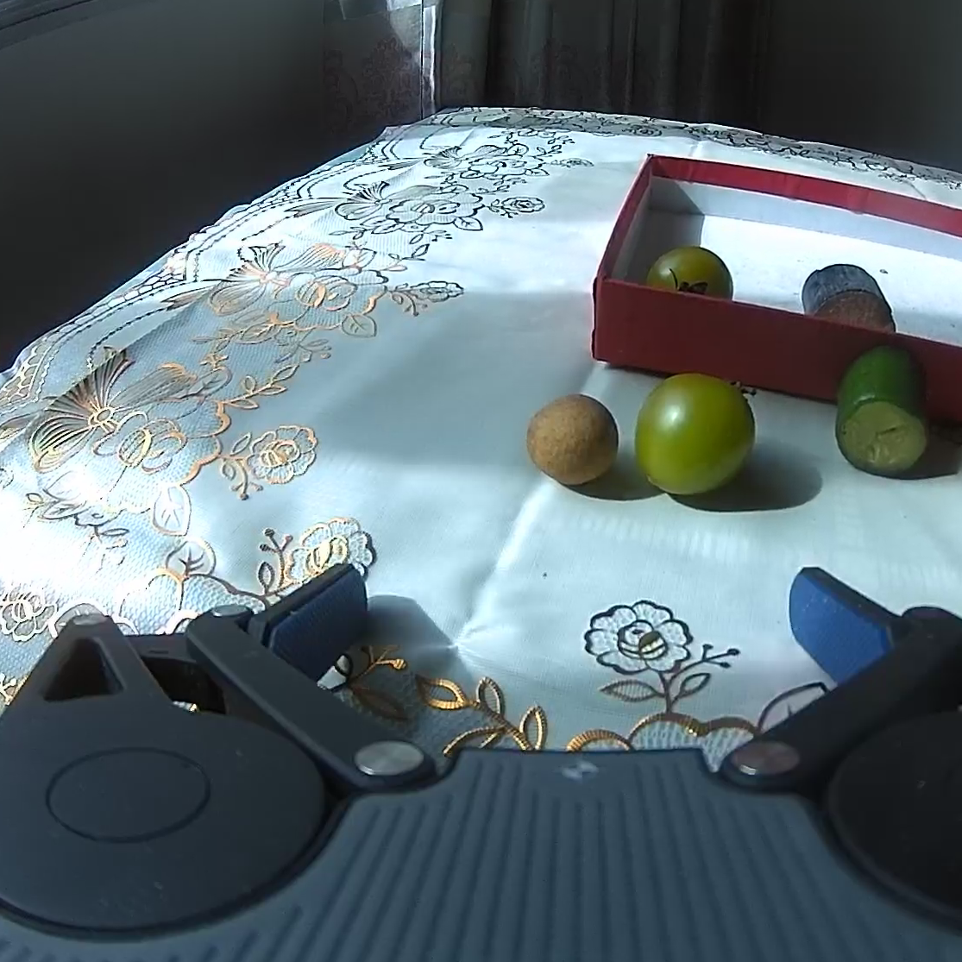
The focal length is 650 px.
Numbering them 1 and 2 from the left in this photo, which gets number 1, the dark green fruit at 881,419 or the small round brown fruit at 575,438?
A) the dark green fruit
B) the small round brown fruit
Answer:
B)
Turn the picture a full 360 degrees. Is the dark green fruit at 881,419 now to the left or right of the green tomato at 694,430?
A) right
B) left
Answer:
A)
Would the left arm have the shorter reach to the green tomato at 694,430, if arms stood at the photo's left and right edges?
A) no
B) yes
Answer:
A)
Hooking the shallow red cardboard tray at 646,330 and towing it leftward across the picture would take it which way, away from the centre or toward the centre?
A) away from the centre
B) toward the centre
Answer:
B)
